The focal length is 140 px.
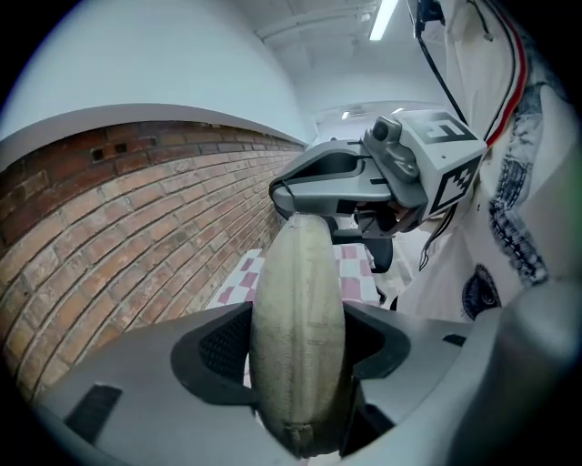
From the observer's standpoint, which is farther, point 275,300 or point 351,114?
point 351,114

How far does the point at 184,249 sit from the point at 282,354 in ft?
1.665

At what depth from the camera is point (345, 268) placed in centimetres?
46.1

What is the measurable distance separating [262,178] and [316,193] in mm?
997

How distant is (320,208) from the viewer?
4.05 inches

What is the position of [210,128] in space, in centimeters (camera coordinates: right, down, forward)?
(-39.3, -52.9, 51.7)

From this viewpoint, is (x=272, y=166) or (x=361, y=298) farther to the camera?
(x=272, y=166)

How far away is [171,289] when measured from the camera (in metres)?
0.350

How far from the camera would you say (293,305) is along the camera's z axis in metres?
0.086

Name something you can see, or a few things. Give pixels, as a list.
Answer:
- glasses case [297, 337]

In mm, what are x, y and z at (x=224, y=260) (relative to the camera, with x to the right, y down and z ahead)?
(-304, 114, 590)

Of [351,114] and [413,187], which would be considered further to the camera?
[351,114]

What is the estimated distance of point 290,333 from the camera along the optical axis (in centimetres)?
7.7

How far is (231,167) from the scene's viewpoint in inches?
26.49

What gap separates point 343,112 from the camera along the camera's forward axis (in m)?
2.780

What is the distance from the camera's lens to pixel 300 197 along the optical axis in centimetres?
9.9

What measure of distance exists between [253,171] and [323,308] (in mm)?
965

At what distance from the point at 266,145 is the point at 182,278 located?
46.62 inches
